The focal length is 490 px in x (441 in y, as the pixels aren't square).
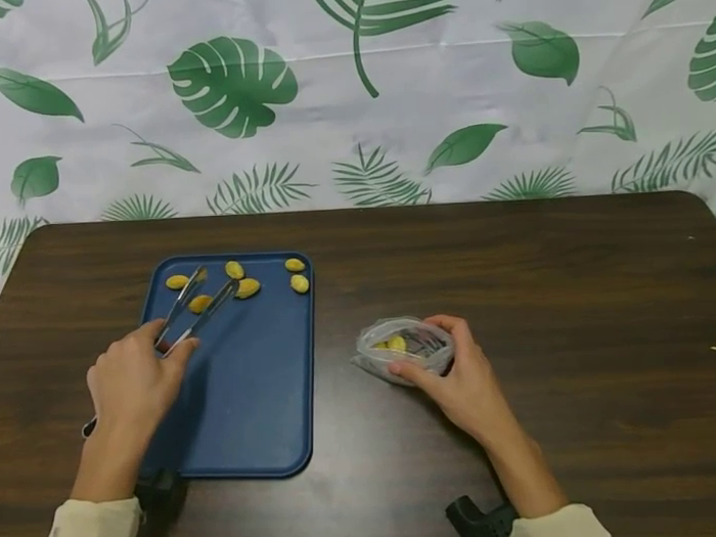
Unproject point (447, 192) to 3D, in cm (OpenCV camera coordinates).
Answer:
(13.2, -12.7, 73.4)

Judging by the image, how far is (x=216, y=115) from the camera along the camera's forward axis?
1.922 feet

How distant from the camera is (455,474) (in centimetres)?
53.2

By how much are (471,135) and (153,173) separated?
0.441 meters

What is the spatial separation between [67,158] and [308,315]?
40.6cm

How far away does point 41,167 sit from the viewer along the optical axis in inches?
24.21

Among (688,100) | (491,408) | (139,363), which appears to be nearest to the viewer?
(139,363)

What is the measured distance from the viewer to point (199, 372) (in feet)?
1.934

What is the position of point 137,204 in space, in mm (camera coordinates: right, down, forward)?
(-333, -107, 708)

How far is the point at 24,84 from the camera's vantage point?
0.528 metres

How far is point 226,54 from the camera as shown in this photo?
51.4 cm

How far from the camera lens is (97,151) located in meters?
0.619

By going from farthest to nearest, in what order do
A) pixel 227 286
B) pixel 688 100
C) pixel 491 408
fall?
1. pixel 688 100
2. pixel 227 286
3. pixel 491 408

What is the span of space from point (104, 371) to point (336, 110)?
0.418 metres

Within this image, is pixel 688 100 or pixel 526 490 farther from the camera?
pixel 688 100

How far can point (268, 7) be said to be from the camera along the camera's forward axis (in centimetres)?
47.6

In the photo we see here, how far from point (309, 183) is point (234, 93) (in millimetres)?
185

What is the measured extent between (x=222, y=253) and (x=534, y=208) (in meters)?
0.471

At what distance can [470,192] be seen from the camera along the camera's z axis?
74.1 centimetres

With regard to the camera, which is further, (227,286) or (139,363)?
(227,286)

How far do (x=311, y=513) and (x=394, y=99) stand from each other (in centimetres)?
52.0

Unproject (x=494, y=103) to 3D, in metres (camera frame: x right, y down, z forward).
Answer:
(0.168, -0.227, 0.609)

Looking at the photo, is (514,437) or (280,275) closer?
(514,437)
